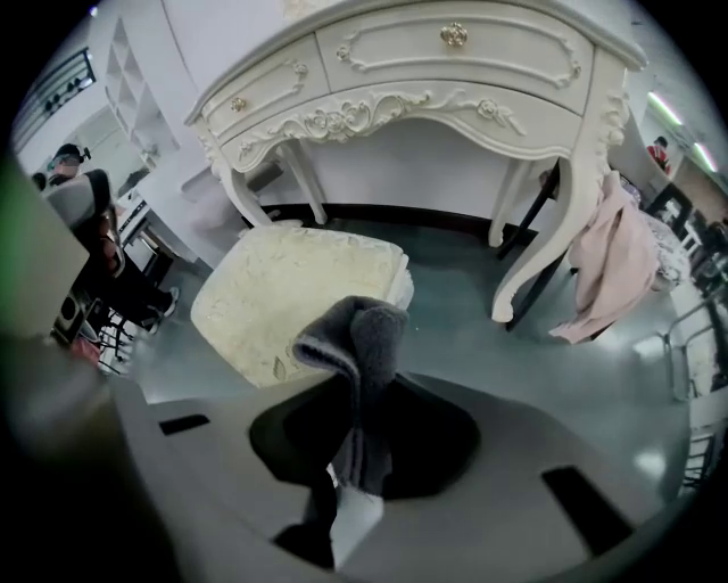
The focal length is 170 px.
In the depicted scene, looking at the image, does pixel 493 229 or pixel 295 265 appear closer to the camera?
pixel 295 265

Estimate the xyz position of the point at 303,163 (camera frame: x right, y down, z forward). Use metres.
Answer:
(-0.314, -0.592, 0.693)

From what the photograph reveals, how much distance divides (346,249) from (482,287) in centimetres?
62.1

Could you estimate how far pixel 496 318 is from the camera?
20.40 inches

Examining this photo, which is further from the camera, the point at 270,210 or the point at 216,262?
the point at 270,210

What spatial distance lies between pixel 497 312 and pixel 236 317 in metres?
0.695

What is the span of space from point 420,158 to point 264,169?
0.696 metres

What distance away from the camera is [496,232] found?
2.057ft

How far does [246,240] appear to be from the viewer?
11.72 inches

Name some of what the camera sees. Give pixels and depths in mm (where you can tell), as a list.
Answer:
- dark grey cloth (362,366): 86 mm
- white carved dressing table (432,81)
- pink garment (610,273)

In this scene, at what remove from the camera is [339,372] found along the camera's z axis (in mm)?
83

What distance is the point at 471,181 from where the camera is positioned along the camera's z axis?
0.575 meters

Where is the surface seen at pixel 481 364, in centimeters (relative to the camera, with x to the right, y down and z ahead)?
(37.1, 25.7, 47.6)

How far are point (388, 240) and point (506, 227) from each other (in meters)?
0.559

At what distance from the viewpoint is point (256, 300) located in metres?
0.211

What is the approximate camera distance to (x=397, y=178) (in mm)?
684

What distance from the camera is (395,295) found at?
219 millimetres

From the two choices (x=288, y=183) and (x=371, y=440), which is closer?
(x=371, y=440)
